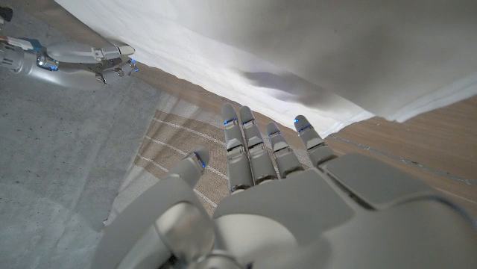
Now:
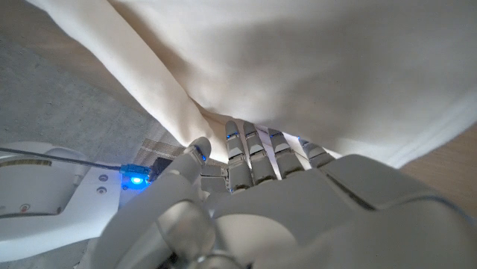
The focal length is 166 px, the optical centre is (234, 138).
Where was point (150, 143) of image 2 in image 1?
[162, 115]
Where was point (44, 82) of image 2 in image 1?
hidden
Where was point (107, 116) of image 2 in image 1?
[119, 88]
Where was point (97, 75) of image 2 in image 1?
[103, 42]
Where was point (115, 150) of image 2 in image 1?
[129, 121]
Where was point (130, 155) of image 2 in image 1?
[143, 126]
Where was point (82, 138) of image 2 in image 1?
[97, 109]
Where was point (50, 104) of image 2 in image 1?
hidden
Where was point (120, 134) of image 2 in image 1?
[132, 105]
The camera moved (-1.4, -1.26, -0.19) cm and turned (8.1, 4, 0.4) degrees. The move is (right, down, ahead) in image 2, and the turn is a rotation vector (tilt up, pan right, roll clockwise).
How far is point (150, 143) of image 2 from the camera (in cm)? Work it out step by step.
Same point in image 1: (162, 115)
Lens distortion: small
Without the rotation = (162, 115) rotated by (-8.1, -4, -0.4) degrees = (148, 139)
Shift in y = 139 − 143 = -4 px, too small to triangulate
Estimated depth ≈ 93.2 cm
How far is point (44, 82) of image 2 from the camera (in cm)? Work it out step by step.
Same point in image 1: hidden, so can't triangulate
Estimated depth ≈ 63.6 cm
